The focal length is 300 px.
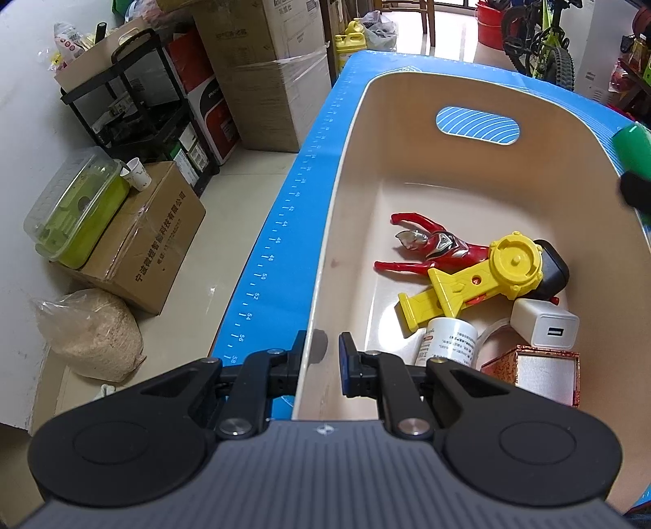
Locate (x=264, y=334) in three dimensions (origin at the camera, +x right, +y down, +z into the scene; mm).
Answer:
(-50, 55, 240)

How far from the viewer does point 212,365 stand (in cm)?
8.5

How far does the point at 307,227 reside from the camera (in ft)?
0.94

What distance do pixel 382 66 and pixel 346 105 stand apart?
0.495 feet

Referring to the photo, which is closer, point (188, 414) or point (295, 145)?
point (188, 414)

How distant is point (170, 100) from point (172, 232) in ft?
1.46

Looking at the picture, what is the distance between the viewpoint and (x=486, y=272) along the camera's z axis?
0.627 feet

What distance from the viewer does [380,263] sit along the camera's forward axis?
0.24 meters

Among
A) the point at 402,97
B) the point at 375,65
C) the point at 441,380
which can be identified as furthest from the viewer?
the point at 375,65

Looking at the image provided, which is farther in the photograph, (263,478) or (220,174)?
(220,174)

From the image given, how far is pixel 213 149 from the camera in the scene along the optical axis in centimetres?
97.7

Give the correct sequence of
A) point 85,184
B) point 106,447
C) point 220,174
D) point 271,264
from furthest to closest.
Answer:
point 220,174
point 85,184
point 271,264
point 106,447

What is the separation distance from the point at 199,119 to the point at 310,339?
1.01 metres

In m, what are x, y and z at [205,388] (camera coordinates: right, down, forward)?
(-0.033, 0.033, 0.074)

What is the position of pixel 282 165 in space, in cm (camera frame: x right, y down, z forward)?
(-15.1, -34.8, 100.7)

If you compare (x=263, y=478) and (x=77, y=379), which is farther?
(x=77, y=379)

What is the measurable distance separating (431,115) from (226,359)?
0.27 metres

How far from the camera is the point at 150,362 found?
71.4 cm

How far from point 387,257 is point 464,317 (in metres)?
0.08

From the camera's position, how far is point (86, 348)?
581 mm

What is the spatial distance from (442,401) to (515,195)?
0.27 meters

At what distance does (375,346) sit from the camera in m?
0.21

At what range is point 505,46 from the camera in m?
0.70
